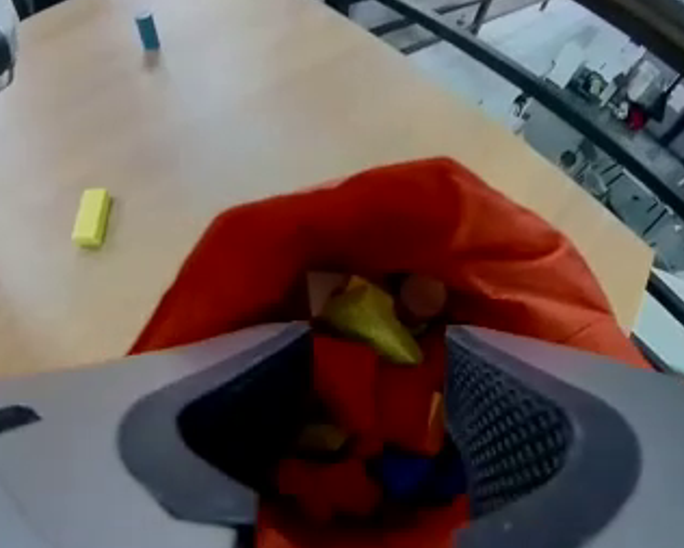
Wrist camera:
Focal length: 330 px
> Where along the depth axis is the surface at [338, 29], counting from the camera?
486 millimeters
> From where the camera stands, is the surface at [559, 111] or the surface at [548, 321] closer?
the surface at [548, 321]
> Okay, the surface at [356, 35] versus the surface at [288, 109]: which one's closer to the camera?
the surface at [288, 109]
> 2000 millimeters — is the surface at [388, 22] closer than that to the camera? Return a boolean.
true
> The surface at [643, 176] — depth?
389 millimeters
